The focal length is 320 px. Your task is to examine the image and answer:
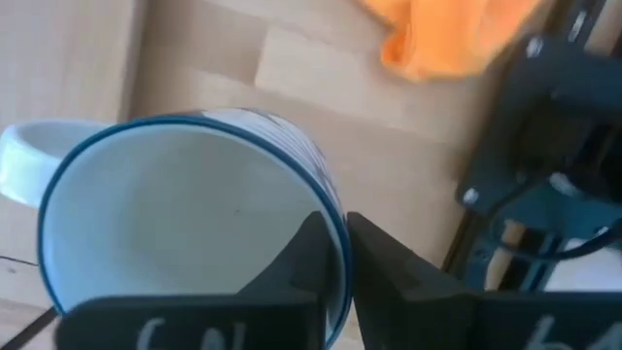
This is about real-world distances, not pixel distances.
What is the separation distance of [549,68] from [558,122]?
0.042 metres

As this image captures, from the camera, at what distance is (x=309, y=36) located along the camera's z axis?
22.8cm

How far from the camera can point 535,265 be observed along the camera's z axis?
0.240 m

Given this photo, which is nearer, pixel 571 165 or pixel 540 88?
pixel 571 165

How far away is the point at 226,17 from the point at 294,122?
0.293 ft

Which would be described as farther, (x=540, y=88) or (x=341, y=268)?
(x=540, y=88)

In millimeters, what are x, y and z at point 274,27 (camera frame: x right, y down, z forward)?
(-26, -105, 227)

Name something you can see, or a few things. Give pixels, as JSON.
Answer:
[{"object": "handle", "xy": [19, 160]}]

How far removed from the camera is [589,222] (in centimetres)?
22.4

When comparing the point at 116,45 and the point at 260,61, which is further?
the point at 260,61

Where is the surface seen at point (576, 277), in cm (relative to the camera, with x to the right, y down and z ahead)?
(22.4, 8.7, 26.3)

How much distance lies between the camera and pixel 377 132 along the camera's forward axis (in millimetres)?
243

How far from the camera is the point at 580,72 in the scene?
0.662ft

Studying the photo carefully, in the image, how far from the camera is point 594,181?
175 millimetres

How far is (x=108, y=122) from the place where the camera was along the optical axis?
0.652 feet

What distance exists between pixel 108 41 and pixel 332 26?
0.145 meters

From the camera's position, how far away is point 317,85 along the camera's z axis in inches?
9.26

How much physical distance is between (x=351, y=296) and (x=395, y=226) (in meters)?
0.184
